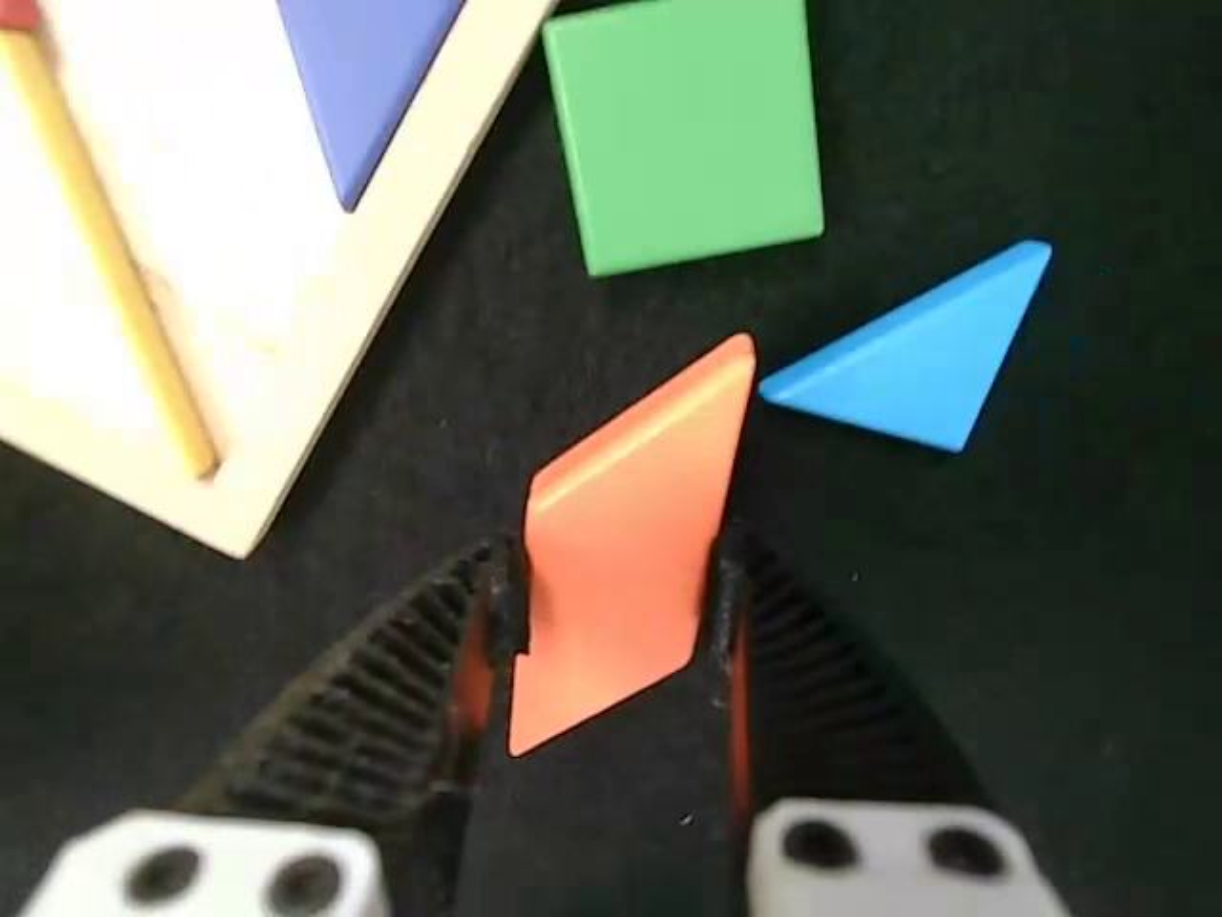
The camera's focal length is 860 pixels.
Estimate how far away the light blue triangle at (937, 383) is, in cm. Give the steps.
Actual span ≈ 2.4 cm
Edge pixels: (898, 308), (967, 438)
Span in the image = √((967 - 898)² + (438 - 308)²) = 147 px
Depth = focal length × actual span / span in the image = 860 × 2.4 / 147 = 14.0 cm
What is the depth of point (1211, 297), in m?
0.141
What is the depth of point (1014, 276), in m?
0.130
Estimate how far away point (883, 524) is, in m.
0.154
